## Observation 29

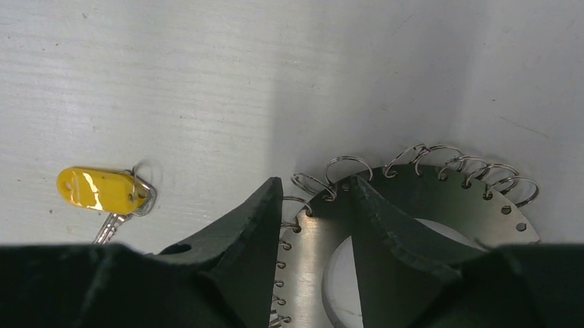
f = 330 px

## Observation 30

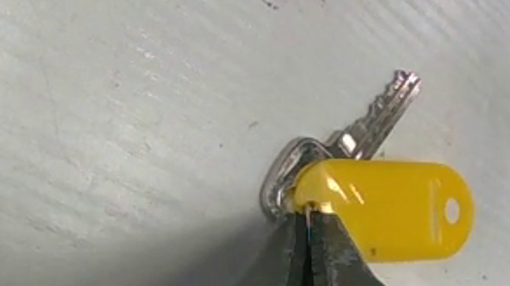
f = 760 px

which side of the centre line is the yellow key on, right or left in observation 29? left
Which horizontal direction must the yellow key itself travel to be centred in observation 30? left
